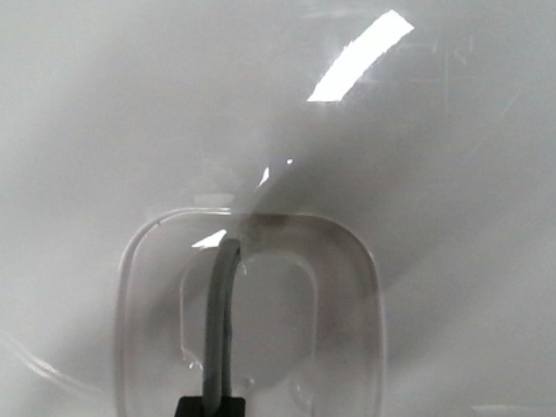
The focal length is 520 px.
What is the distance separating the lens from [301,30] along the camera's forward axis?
171mm

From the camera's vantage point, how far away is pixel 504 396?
193mm

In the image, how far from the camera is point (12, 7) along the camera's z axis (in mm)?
166

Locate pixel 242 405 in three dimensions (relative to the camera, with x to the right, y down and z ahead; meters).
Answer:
(-0.011, 0.058, 0.151)

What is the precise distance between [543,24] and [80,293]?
17.8 centimetres

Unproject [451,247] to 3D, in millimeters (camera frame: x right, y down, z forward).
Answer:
(60, 14, 184)

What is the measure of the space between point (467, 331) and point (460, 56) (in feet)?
0.31

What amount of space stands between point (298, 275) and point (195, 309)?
0.04m

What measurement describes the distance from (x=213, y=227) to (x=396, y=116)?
71mm

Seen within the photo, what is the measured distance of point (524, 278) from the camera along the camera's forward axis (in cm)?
18.6

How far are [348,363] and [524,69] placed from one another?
0.379 ft

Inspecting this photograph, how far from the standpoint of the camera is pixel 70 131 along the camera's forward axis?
173 mm

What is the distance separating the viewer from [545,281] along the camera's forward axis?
7.35 inches

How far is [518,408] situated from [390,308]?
6.2 centimetres

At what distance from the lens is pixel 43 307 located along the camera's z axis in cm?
18.1

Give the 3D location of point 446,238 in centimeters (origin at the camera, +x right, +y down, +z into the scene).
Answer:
(5.7, 1.0, 18.3)

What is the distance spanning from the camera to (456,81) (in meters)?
0.17

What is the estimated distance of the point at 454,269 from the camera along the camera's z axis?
0.607 feet
